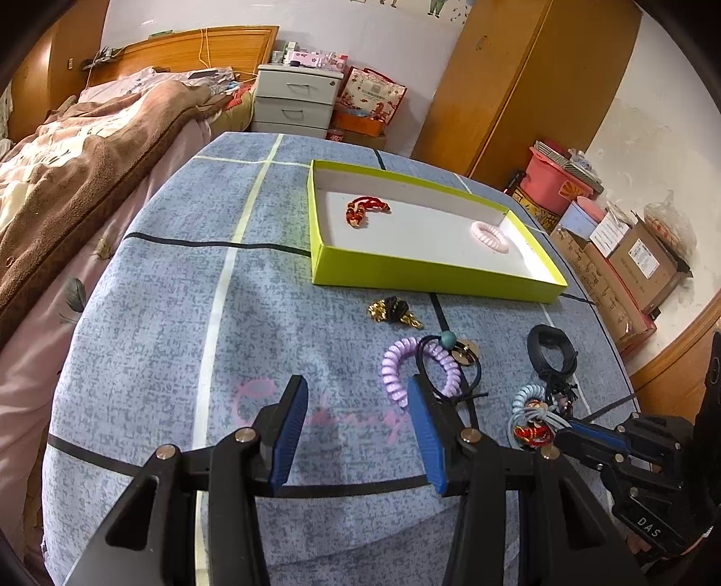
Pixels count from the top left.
ok so the spot at [178, 373] and the spot at [418, 104], which one is further away from the camera in this shot
Answer: spot at [418, 104]
ok so the spot at [324, 171] and the spot at [450, 184], which one is further away from the camera in this shot
Answer: spot at [450, 184]
ok so the spot at [501, 258] and the spot at [466, 87], which one is further away from the camera in this shot
Answer: spot at [466, 87]
The spot at [215, 286] is how far from the camera in millimeters?
Answer: 162
How far is the spot at [324, 171] from the spot at [215, 286] in millimeters?
Answer: 174
How distant is the spot at [466, 87] from the spot at [450, 184] in millimeters?
Answer: 1166
